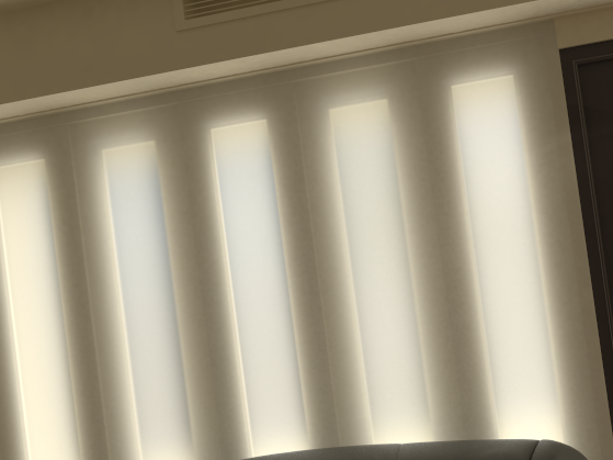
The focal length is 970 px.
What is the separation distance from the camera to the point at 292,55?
4220 mm

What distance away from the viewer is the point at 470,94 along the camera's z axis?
420 cm

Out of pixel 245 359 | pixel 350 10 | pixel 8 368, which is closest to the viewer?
pixel 350 10

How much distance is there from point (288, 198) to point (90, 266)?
1.00 m

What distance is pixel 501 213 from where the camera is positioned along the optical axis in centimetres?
413

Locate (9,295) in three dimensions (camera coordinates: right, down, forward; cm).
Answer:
(-141, 32, 467)

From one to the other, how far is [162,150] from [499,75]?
1553mm

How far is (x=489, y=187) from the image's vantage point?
163 inches

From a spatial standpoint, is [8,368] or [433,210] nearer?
[433,210]

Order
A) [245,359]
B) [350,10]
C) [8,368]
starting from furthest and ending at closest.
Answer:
[8,368]
[245,359]
[350,10]

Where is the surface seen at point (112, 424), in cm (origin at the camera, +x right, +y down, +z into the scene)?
(-90, 90, 450)

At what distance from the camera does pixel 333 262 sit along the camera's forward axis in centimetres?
430

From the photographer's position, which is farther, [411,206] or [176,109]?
[176,109]

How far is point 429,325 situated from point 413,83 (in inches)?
41.3

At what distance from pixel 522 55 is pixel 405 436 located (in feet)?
5.60

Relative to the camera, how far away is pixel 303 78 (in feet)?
14.4

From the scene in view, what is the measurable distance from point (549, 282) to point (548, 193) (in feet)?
1.23

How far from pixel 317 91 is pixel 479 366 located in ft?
4.60

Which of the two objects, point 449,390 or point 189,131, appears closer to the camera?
point 449,390

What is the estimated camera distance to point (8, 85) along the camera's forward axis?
4.42 meters

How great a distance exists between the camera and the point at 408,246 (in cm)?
422

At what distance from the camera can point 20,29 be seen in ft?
14.5

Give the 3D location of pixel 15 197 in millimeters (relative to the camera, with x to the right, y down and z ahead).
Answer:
(-1381, -154, 4690)
